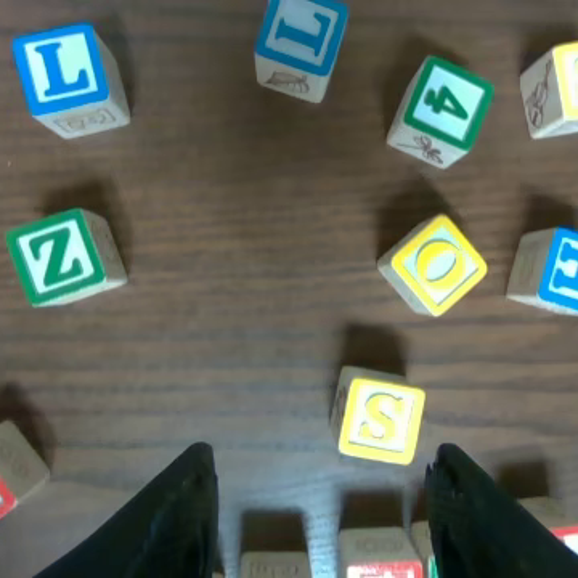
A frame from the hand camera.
Operator: Once the photo is flipped left to right, which side of the frame holds the yellow cube seen at (434, 265), right or left?
Robot: Left
Operator: Sliding a ruler held flat across the picture from its top edge downward, which of the yellow cube seen at (434, 265) or the blue cube seen at (305, 39) does the ruler reach first?
Robot: The blue cube
Operator: If you pan a magnifier downward starting at the photo's top edge, which of the yellow cube seen at (434, 265) or the blue cube seen at (305, 39) does it pass over first?
Robot: The blue cube
Operator: Would shifting the yellow cube seen at (434, 265) to the left, in the camera's view, reduce its clearance from the blue cube seen at (305, 39)?
Robot: Yes
